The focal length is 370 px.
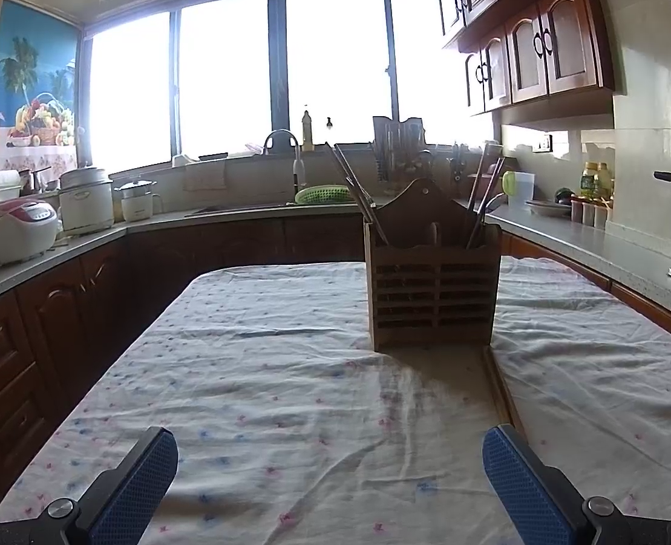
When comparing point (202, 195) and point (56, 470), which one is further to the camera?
point (202, 195)

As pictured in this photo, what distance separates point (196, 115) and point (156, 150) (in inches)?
12.89

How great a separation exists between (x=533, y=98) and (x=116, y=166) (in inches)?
91.56

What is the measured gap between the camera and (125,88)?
6.284 feet

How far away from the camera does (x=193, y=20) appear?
1842 millimetres

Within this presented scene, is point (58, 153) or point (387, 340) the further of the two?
point (58, 153)

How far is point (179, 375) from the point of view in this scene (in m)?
0.35

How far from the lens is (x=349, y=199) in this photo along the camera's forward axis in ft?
5.10

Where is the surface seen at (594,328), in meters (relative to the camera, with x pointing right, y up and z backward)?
(0.358, -0.065, -0.420)

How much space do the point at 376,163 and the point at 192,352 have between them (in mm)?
1686

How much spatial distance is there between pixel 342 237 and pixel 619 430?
4.255 ft

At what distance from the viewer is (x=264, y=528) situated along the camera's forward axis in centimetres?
17.8

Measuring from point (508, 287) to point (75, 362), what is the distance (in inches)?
50.26

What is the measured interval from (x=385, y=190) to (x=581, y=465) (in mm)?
1717

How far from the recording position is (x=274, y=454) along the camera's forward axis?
0.24 meters

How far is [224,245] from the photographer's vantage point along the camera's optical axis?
1470mm

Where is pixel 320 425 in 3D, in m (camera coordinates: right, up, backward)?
(-0.011, -0.120, -0.277)

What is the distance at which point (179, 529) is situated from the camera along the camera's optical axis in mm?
172

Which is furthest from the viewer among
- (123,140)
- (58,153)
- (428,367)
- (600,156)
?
(123,140)

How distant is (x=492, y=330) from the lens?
40.1 cm

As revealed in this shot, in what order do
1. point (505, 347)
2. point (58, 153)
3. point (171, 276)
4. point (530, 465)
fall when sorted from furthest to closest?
point (58, 153)
point (171, 276)
point (505, 347)
point (530, 465)

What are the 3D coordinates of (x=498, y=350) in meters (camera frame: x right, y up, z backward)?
(0.185, -0.084, -0.387)

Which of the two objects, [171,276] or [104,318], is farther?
[171,276]
